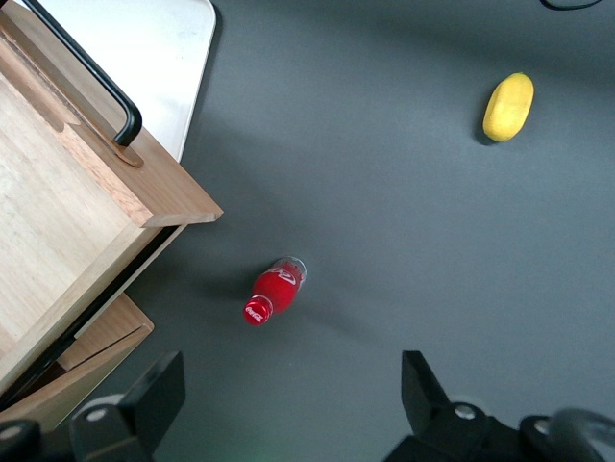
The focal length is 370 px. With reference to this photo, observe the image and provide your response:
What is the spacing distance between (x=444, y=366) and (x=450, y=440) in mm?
536

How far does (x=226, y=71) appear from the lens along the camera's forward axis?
1.797 feet

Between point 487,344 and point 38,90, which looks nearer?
point 38,90

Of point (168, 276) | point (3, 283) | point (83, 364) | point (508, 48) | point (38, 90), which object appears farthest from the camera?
point (168, 276)

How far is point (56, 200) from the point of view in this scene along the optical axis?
0.390m

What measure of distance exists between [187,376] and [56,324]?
35.6cm

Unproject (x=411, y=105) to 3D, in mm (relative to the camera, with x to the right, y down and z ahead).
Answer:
(142, -179, 525)

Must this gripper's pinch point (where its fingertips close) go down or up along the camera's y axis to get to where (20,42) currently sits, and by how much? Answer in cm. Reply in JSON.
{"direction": "up", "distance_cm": 20.6}

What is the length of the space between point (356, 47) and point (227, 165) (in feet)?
0.831

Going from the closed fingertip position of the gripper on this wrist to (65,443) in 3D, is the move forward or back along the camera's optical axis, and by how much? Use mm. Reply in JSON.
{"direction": "back", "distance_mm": 60}

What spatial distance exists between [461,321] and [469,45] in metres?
0.396

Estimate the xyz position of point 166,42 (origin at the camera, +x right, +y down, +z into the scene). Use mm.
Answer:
(-218, -282, 549)

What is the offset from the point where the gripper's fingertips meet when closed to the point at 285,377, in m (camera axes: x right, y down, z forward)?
(-0.033, 0.184, 0.445)

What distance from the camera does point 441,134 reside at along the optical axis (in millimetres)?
526

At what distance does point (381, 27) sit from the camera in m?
0.517

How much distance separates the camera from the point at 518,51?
501mm

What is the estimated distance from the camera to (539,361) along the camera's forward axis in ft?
1.809

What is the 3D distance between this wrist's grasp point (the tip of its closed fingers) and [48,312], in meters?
0.248

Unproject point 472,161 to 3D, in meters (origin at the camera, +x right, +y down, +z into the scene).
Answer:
(0.228, -0.100, 0.526)

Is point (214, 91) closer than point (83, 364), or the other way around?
point (83, 364)

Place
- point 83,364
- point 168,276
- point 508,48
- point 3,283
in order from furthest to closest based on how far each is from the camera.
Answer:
point 168,276
point 508,48
point 83,364
point 3,283

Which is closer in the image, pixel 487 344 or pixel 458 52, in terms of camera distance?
pixel 458 52

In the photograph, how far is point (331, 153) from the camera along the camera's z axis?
0.546 metres

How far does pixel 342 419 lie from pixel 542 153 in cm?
50.3

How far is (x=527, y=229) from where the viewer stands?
1.737 ft

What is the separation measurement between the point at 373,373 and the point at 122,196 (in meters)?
0.466

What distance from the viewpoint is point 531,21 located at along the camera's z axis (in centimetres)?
49.5
